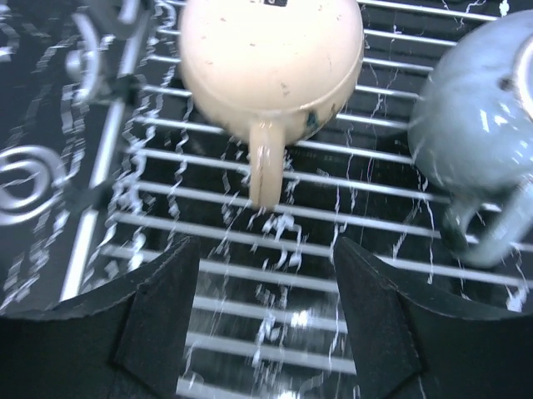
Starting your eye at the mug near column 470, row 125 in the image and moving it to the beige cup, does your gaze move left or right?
Left.
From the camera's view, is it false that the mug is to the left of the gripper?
Yes.
